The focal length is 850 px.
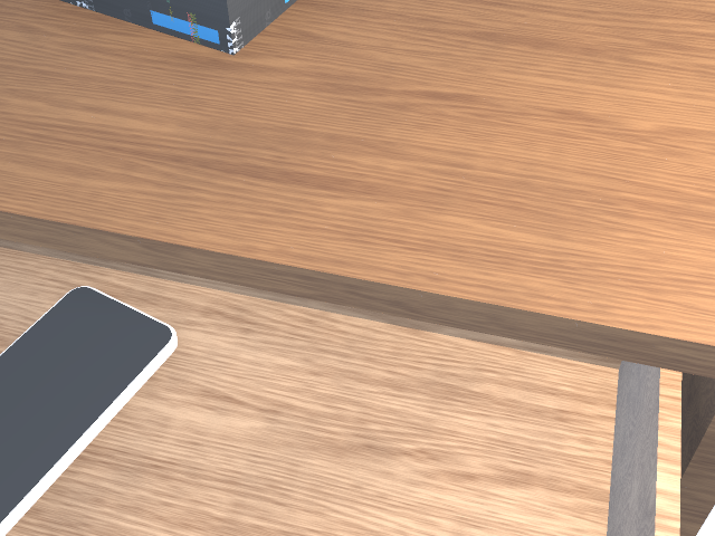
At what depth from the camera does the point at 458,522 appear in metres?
0.388

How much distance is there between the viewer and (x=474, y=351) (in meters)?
0.455

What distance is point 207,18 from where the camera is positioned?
1.303 feet

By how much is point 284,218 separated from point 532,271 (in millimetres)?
96

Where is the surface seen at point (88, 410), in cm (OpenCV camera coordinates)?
(-13.3, 7.1, 42.3)

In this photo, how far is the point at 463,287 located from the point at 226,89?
0.510ft

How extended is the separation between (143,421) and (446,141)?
207mm

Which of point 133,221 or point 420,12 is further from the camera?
point 420,12

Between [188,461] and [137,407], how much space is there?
0.044 metres

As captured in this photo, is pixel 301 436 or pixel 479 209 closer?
pixel 479 209

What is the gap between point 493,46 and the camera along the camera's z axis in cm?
40.8

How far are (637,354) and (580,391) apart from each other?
0.476ft

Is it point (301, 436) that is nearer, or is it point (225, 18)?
point (225, 18)

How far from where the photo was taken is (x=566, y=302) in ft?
0.976

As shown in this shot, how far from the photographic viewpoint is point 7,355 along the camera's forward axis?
44.7cm

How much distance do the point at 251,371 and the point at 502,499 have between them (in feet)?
0.471

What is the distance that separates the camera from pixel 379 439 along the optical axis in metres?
0.419

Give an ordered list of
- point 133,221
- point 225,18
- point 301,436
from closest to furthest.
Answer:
point 133,221
point 225,18
point 301,436

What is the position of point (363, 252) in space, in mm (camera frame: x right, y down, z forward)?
(2, -6, 315)

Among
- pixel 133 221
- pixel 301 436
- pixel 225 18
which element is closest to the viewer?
pixel 133 221

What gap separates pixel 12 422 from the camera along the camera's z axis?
418mm

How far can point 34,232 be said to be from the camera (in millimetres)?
338

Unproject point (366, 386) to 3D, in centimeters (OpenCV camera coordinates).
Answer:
(0.5, 6.1, 44.0)
